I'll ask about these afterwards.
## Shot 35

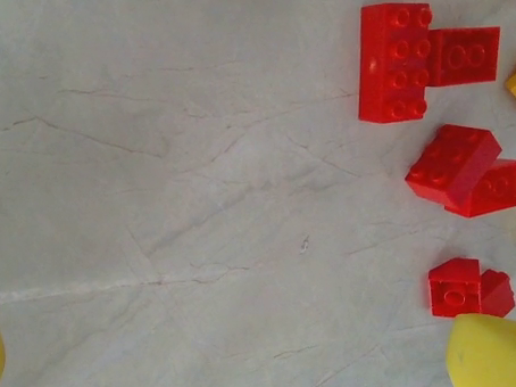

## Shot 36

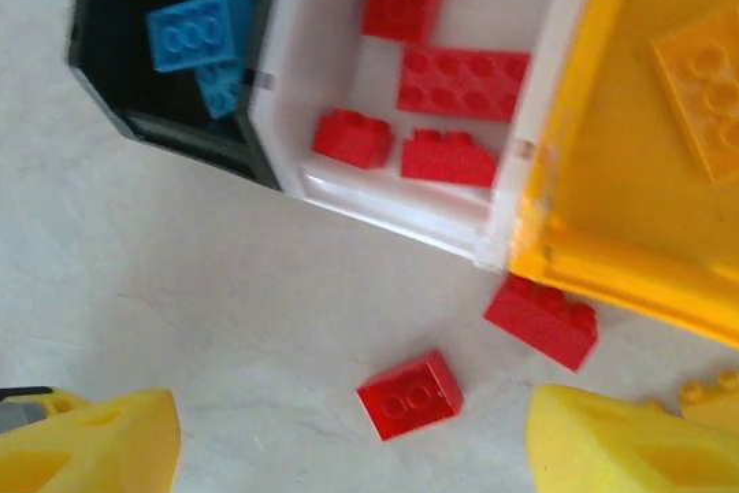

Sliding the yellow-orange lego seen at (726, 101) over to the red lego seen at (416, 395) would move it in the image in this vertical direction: down.
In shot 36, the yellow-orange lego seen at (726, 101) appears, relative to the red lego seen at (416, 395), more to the right.
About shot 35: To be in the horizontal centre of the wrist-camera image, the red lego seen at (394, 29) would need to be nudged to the left.
